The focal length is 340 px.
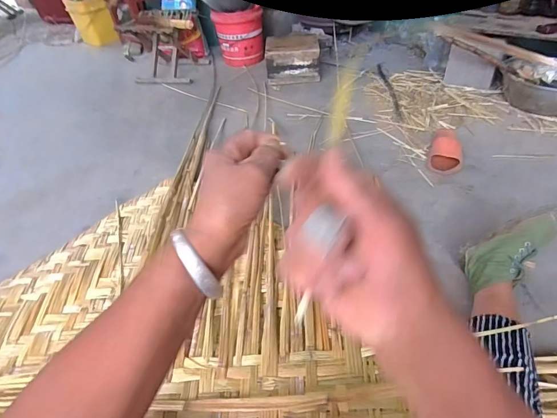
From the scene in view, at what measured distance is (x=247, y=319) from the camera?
2.391 feet

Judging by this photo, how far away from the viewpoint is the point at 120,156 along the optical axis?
54.45 inches

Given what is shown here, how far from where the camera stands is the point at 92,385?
0.228 metres

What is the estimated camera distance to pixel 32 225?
1.093m

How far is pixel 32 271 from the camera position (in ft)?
2.980

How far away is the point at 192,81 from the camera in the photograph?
1920 millimetres

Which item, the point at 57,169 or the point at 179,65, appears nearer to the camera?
the point at 57,169

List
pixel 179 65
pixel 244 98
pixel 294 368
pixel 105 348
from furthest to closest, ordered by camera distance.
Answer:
pixel 179 65
pixel 244 98
pixel 294 368
pixel 105 348

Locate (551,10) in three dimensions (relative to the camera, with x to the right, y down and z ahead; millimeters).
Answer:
(1203, -872, 1438)

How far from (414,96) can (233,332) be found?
1279mm

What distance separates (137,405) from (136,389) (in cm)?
1.5

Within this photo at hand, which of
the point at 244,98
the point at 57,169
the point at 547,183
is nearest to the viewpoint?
the point at 547,183

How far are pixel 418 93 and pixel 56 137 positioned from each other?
158.9cm

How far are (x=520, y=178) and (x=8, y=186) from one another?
171.6 centimetres

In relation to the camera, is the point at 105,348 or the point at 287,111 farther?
the point at 287,111

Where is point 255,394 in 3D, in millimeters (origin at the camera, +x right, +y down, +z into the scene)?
(-39, 336, 624)

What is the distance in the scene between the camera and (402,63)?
6.112 ft

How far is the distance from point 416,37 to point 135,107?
1.706m

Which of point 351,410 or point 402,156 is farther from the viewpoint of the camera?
point 402,156

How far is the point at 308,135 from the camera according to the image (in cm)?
135.3

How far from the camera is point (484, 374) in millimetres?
192

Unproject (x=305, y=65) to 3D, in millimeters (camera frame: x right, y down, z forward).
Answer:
(137, -714, 1700)

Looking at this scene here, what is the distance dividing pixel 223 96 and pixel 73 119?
71.5 centimetres
